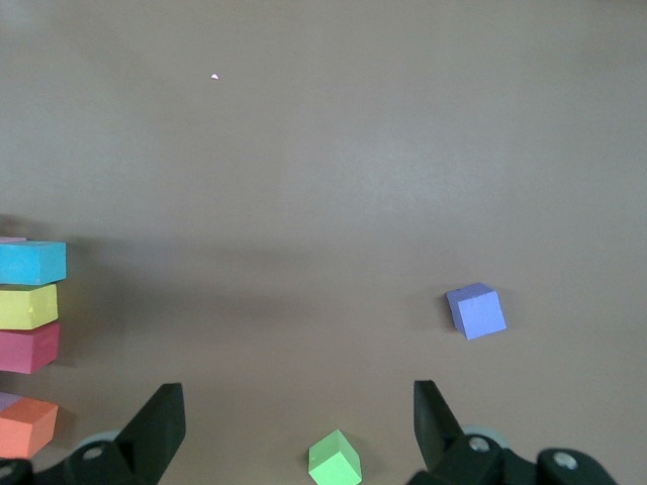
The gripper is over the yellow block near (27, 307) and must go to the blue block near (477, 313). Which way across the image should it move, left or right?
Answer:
right
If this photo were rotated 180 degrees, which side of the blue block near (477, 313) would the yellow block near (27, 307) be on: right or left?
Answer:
right
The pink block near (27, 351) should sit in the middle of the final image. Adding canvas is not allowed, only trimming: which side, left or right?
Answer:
right
